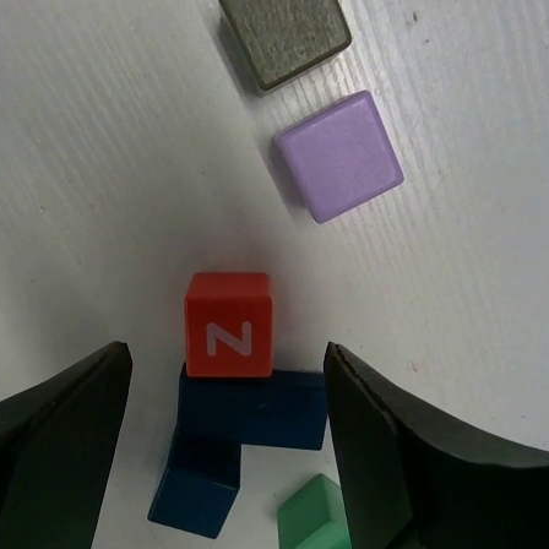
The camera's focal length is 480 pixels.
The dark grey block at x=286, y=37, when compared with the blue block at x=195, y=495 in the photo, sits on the right.
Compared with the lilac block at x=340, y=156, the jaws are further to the left in the image.
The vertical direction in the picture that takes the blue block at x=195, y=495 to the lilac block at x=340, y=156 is up.
